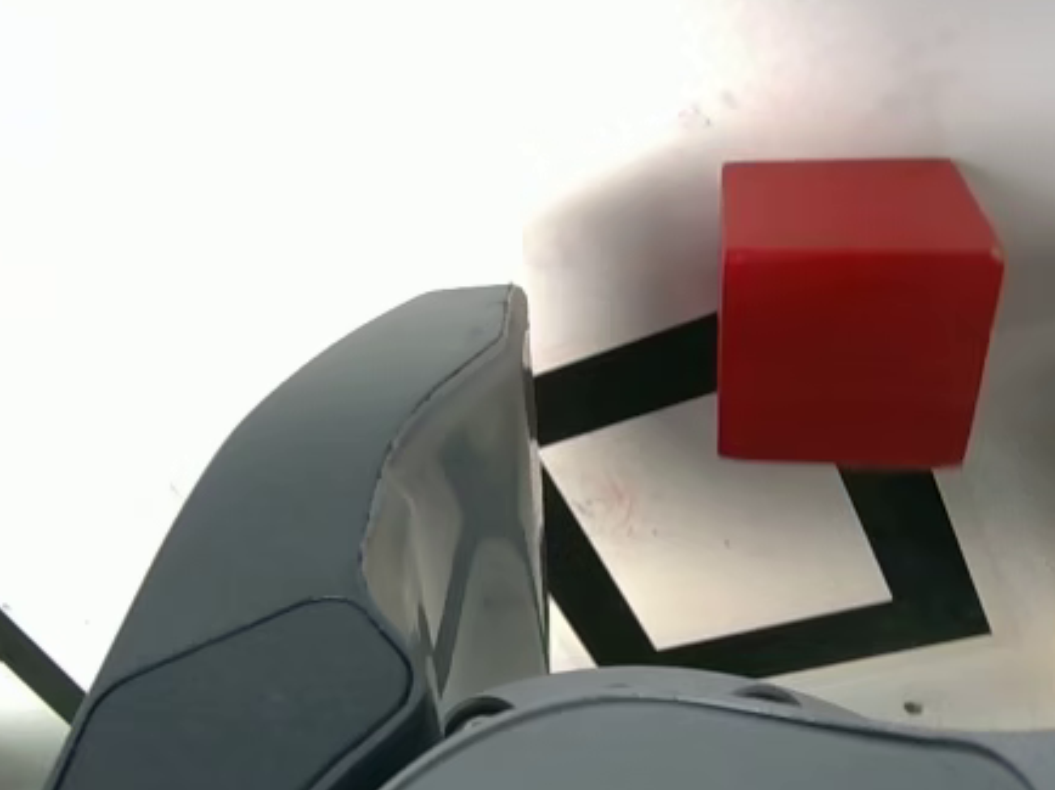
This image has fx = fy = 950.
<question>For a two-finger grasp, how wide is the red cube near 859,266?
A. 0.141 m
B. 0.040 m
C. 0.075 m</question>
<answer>B. 0.040 m</answer>
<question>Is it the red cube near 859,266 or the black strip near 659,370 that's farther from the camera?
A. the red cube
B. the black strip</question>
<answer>B. the black strip</answer>
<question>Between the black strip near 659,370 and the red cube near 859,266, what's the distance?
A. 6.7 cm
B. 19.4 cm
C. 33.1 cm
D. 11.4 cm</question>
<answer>A. 6.7 cm</answer>
